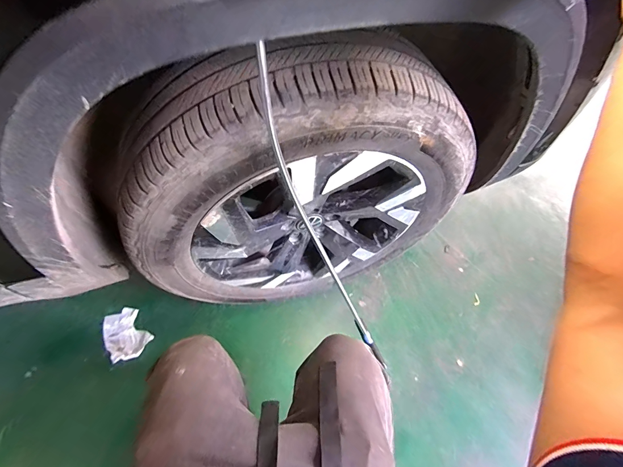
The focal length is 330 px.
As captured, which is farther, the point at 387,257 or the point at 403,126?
the point at 387,257

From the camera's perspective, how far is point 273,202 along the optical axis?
0.733 m

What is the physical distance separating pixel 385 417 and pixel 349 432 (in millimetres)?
91

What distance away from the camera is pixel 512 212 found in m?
1.208

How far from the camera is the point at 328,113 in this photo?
0.437 metres

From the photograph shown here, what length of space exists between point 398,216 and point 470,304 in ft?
1.656

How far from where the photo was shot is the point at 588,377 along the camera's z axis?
20.5 centimetres

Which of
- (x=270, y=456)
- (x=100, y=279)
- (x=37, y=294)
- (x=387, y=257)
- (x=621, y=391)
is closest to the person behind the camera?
(x=621, y=391)

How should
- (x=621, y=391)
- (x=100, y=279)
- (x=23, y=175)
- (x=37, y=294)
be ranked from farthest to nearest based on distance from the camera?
(x=100, y=279)
(x=37, y=294)
(x=23, y=175)
(x=621, y=391)

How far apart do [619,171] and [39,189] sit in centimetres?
57.0

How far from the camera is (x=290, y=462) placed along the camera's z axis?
1.628 ft

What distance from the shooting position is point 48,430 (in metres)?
0.852

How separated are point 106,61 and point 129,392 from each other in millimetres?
881

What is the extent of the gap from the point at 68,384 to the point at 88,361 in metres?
0.072

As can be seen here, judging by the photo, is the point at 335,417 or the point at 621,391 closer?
the point at 621,391

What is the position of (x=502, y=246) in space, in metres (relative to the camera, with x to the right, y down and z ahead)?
(0.653, 0.046, 1.118)

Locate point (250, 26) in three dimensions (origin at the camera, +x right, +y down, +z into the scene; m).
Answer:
(-0.054, -0.186, 0.294)

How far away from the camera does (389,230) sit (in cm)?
85.4

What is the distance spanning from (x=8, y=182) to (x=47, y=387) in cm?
82.5

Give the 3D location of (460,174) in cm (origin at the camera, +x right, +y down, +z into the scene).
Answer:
(29.7, -11.7, 65.3)

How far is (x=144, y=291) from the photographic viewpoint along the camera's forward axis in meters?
1.037

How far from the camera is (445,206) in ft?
2.481
